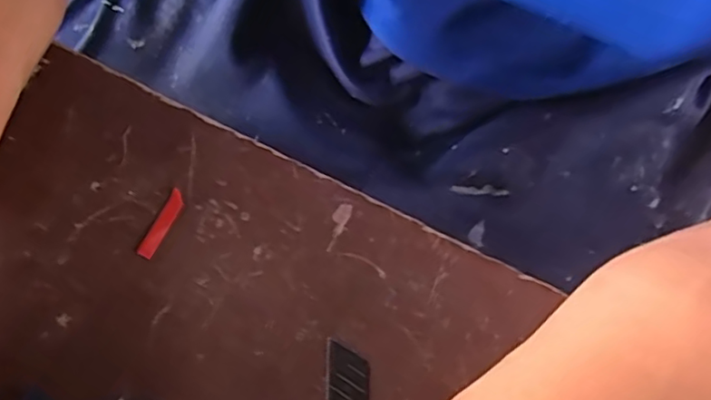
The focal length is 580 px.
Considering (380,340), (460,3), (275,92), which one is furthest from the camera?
(275,92)

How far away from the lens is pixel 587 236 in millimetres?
422

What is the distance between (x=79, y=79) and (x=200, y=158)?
0.079 metres

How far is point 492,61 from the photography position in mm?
423

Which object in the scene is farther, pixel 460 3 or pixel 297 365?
pixel 460 3

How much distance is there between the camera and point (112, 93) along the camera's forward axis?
0.287m

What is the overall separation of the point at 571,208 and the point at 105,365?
1.050 feet

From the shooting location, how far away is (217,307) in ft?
0.851

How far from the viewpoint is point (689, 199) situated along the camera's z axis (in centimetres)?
44.4

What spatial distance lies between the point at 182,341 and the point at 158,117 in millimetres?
116

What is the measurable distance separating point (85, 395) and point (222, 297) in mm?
76

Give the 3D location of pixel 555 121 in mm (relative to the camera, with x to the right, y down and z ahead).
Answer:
(128, -50, 435)

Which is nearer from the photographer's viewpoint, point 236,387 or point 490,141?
point 236,387

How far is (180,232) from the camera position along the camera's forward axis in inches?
10.63

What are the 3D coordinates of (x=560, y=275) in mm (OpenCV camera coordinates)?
(129, 52, 417)

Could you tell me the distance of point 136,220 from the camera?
0.268 metres

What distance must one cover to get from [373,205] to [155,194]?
10.7cm

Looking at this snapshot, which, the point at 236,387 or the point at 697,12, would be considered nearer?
the point at 236,387

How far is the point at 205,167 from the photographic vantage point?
28.4cm

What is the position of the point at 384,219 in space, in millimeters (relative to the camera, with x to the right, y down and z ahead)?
(12, 10, 291)

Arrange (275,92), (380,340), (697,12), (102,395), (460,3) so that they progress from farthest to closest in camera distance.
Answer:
(275,92)
(460,3)
(697,12)
(380,340)
(102,395)

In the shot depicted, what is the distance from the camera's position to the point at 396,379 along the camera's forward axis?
265 mm

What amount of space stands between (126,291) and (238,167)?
0.083 m
